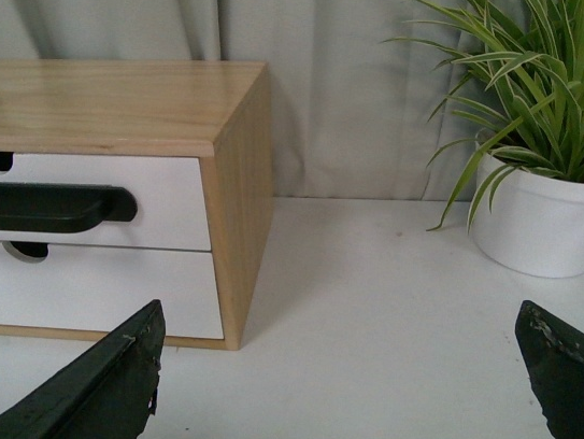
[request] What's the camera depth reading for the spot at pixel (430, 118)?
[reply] Close to 541 millimeters.
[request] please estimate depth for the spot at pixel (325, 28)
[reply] About 496 millimeters.
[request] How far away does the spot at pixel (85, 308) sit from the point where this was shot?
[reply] Depth: 384 millimeters.
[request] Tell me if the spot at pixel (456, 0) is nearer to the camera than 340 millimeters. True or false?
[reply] false
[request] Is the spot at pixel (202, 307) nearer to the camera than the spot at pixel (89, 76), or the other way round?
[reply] The spot at pixel (202, 307) sits closer.
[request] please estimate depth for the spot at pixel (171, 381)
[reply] 370 millimeters or so.
